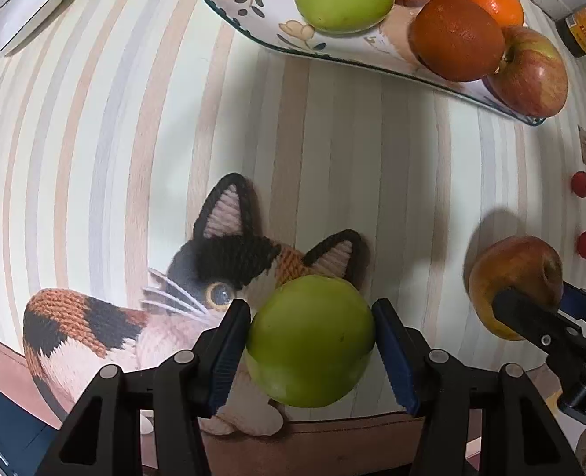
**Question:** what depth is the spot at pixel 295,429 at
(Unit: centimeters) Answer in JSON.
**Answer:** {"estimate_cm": 14.7}

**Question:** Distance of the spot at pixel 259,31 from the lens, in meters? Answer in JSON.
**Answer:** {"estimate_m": 0.106}

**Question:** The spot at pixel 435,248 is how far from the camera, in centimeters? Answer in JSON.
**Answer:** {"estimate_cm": 14.5}

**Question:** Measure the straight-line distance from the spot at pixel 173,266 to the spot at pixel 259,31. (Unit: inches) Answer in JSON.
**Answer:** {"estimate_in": 5.1}

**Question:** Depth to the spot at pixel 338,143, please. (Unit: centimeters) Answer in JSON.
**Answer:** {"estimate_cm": 13.6}

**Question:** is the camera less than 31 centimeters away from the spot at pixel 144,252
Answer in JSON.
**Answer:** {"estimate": true}

